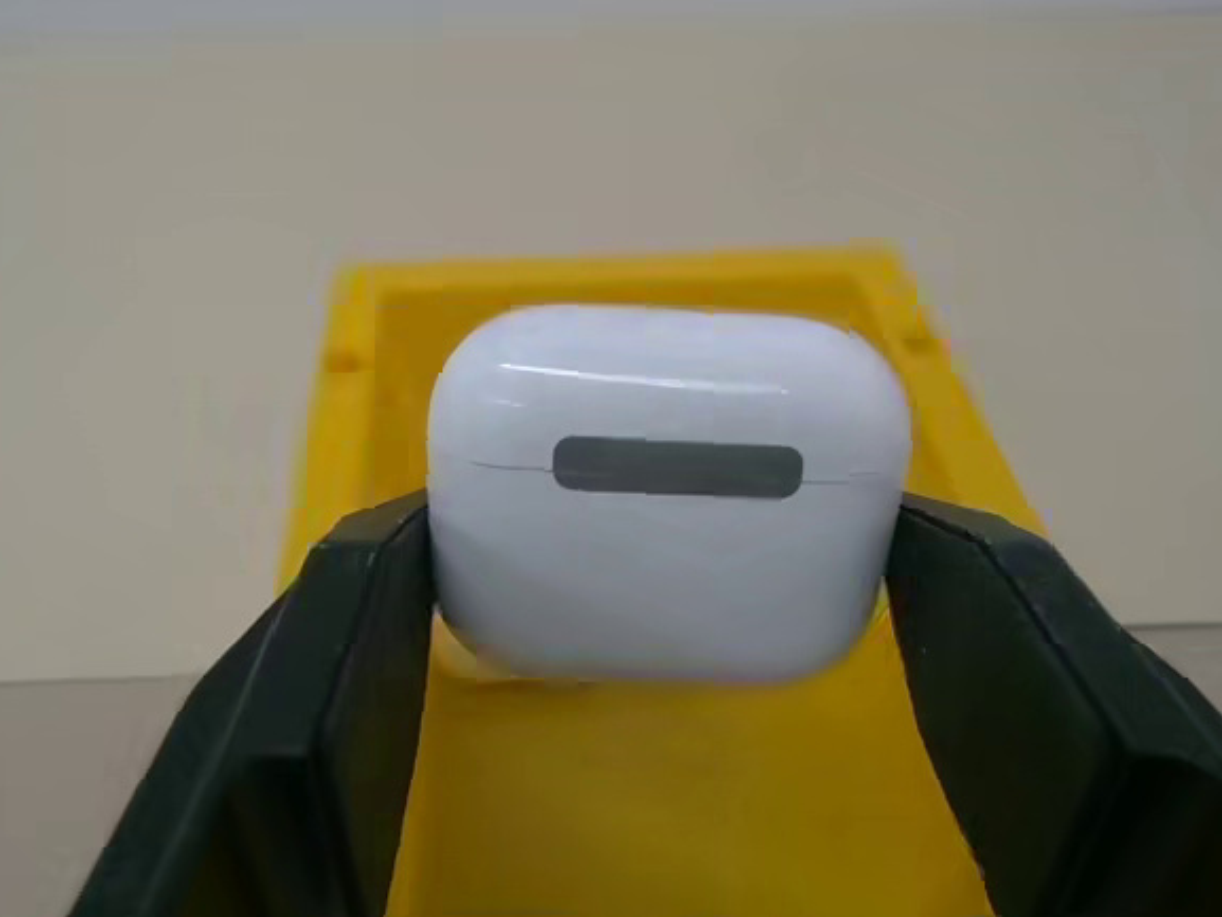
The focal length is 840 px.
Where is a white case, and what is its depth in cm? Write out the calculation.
Pixel: (636, 528)
Opposite edges: (429, 487), (899, 499)
Size in the image = √((899 − 429)² + (499 − 487)²) = 470 px
True size ≈ 4.9 cm
Distance from the camera = focal length × true size ÷ size in the image = 840 × 4.9 ÷ 470 = 8.8 cm
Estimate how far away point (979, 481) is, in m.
0.136
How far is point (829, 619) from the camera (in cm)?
8.9
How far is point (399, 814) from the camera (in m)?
0.078
